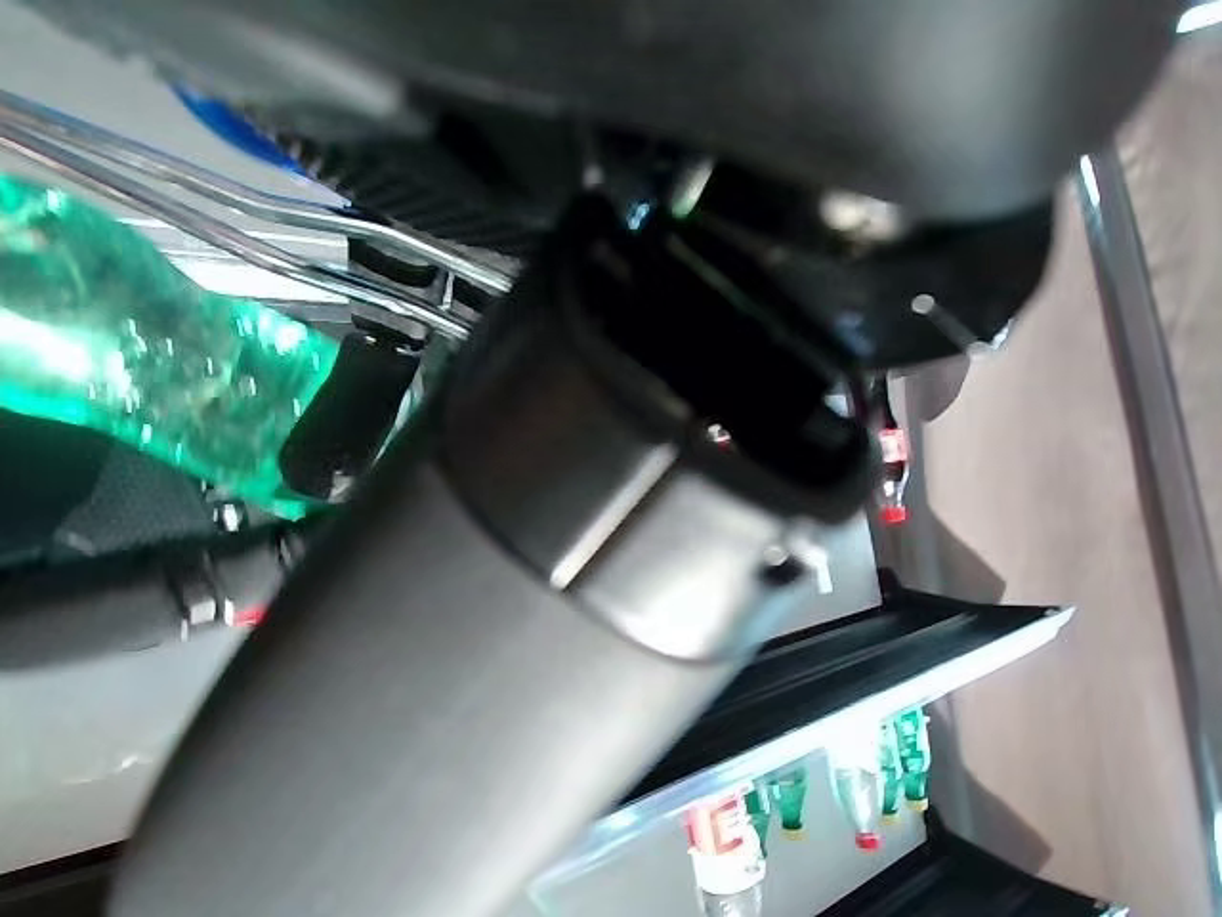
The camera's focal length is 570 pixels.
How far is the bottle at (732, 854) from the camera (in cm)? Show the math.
Actual span ≈ 6.5 cm
Edge pixels: (693, 861), (761, 849)
Span in the image = √((761 - 693)² + (861 - 849)²) = 69 px
Depth = focal length × actual span / span in the image = 570 × 6.5 / 69 = 53.7 cm
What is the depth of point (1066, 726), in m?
0.990
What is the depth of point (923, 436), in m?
1.148
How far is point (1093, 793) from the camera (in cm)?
96.1
